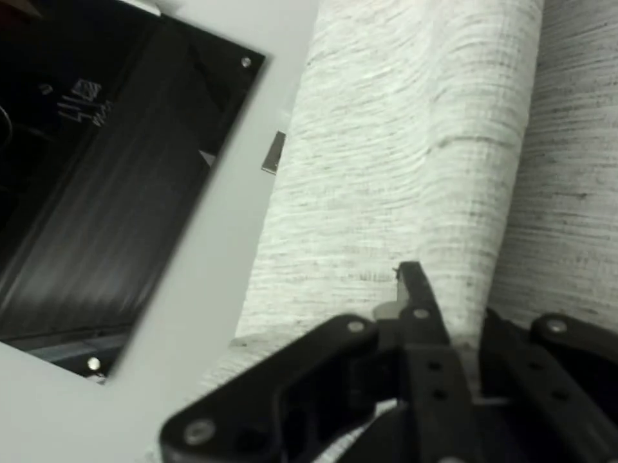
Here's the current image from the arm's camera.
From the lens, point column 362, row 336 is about 0.116 m away.
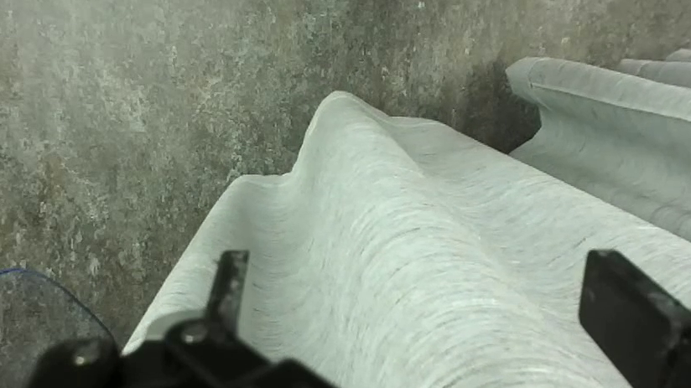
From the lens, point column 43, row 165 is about 1.533 m away.
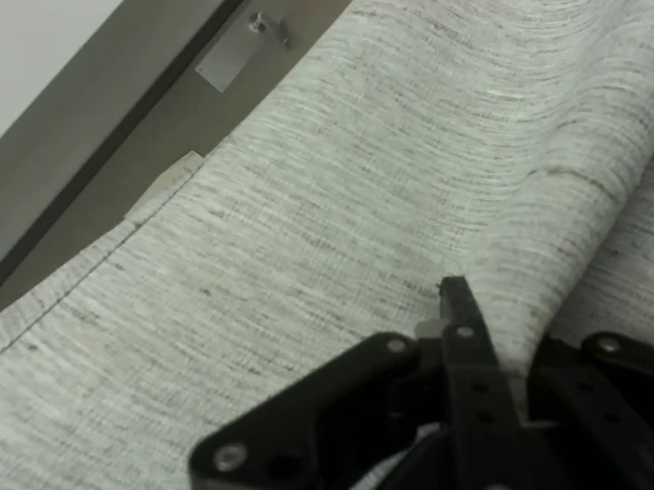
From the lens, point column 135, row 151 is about 1.547 m away.
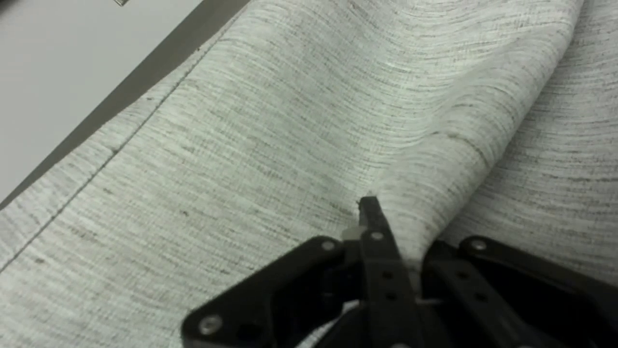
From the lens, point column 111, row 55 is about 1.091 m away.
